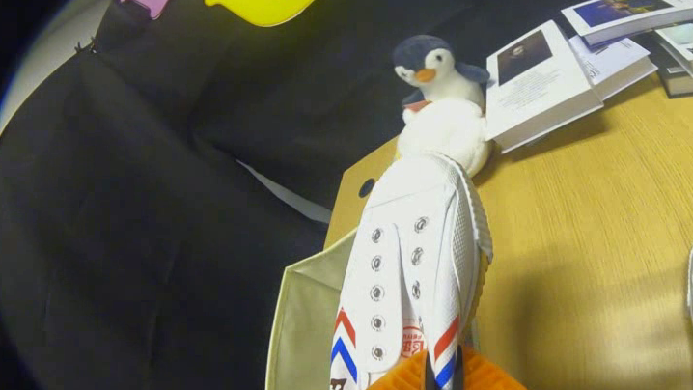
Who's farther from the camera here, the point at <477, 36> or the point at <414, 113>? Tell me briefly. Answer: The point at <477, 36>, I'd say.
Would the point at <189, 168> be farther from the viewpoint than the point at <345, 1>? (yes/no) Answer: Yes.
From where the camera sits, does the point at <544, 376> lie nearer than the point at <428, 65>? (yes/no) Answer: Yes.
